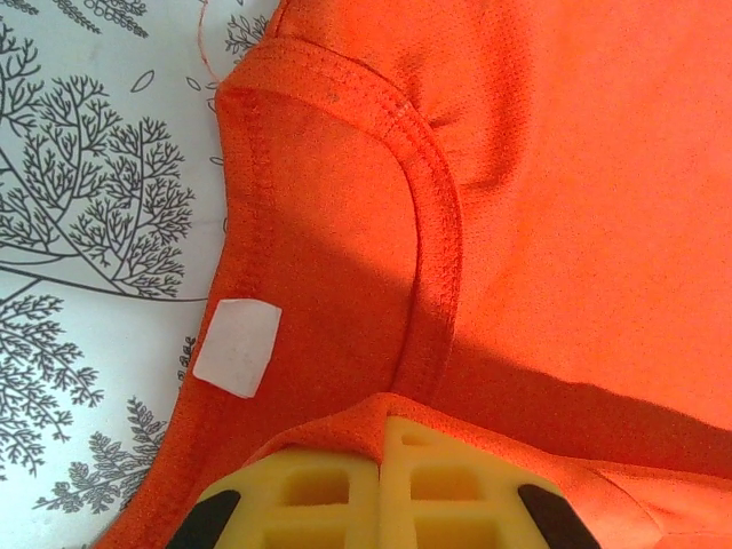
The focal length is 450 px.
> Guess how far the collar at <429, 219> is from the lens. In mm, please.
144 mm
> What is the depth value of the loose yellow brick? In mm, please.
I can't answer that: there isn't a loose yellow brick in the photo.
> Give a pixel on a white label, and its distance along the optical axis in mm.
<237, 347>, 125 mm
